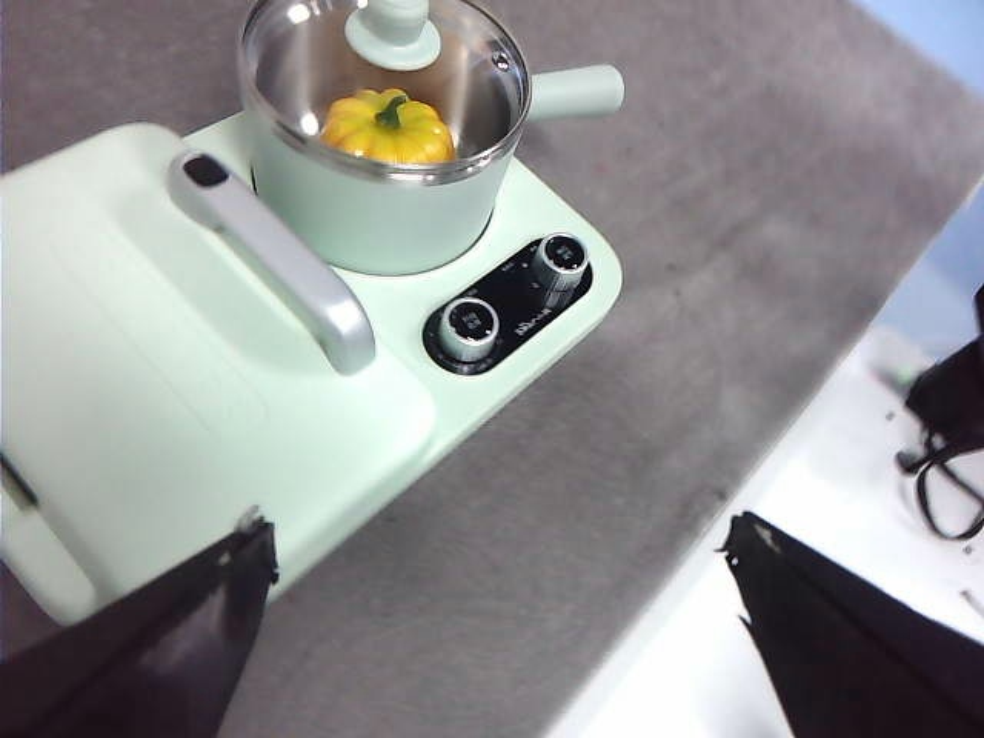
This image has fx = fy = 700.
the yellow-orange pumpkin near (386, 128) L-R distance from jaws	2.6 in to the left
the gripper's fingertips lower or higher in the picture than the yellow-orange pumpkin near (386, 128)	lower
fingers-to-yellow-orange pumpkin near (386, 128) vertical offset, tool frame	2.4 in up
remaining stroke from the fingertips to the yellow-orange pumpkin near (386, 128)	11.8 in
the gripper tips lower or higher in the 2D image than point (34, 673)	higher
